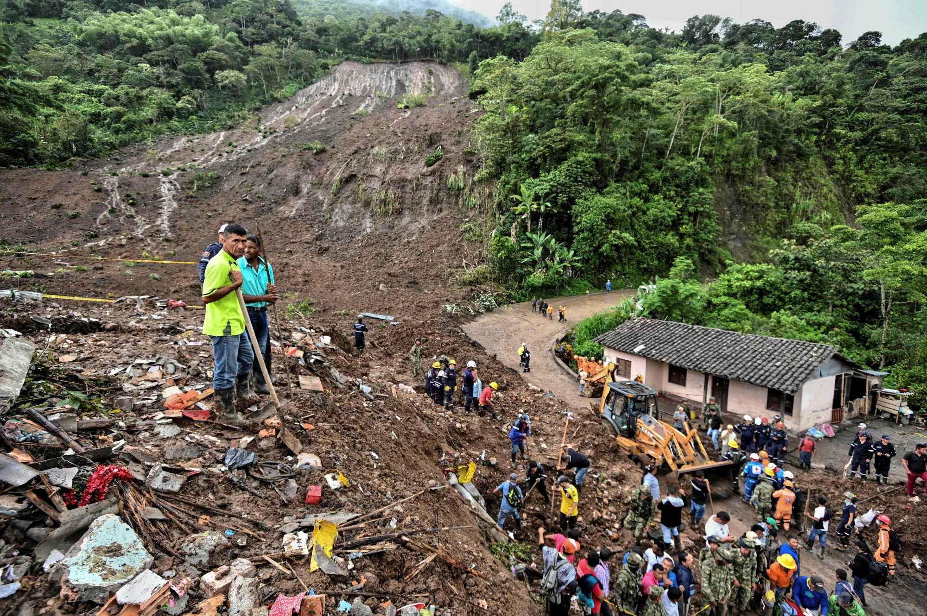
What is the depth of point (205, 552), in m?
3.33
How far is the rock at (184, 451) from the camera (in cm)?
434.0
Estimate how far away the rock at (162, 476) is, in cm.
385.5
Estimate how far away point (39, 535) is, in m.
2.91
